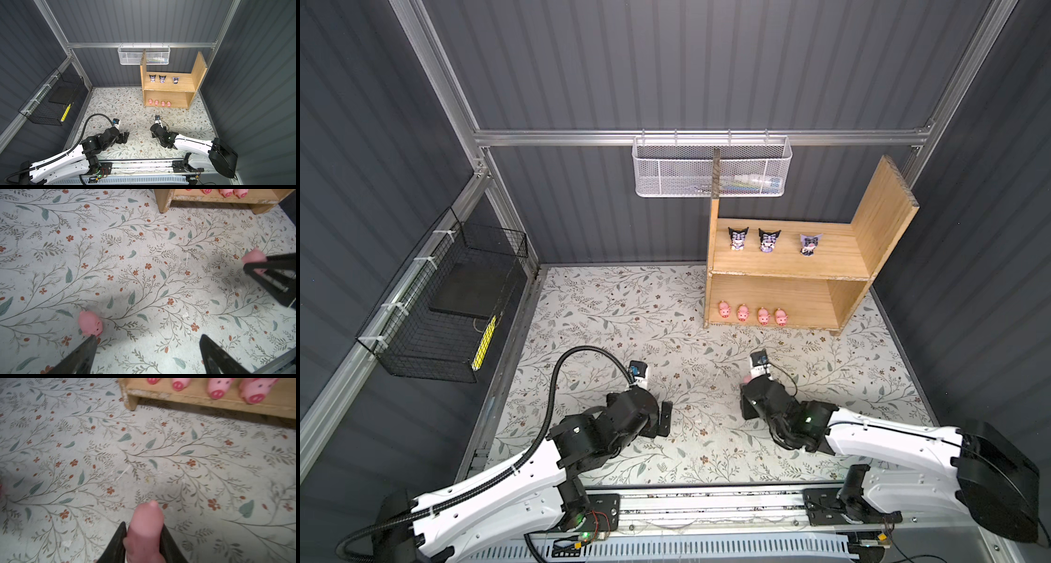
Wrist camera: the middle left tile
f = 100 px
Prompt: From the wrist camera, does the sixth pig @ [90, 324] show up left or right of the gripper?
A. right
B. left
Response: B. left

